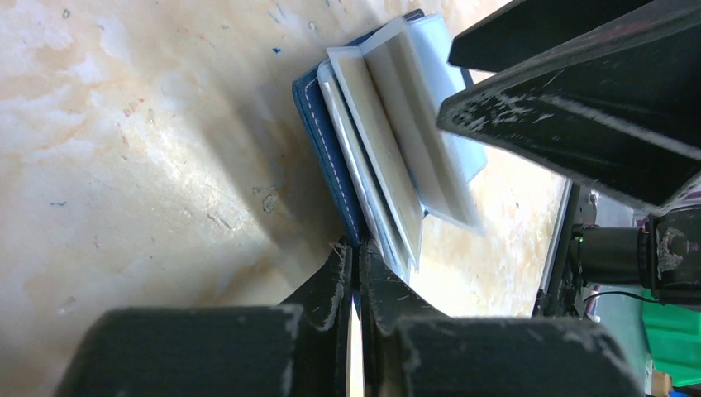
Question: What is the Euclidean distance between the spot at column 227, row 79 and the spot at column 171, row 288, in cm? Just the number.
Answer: 7.7

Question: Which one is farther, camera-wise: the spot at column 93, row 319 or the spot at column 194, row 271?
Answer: spot at column 194, row 271

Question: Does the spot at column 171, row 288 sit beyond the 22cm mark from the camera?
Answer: No.

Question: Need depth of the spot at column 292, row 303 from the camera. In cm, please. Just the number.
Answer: 8.1

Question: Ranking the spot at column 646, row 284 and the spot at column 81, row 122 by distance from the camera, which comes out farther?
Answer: spot at column 646, row 284

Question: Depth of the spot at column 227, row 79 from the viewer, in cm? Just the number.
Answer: 13.3

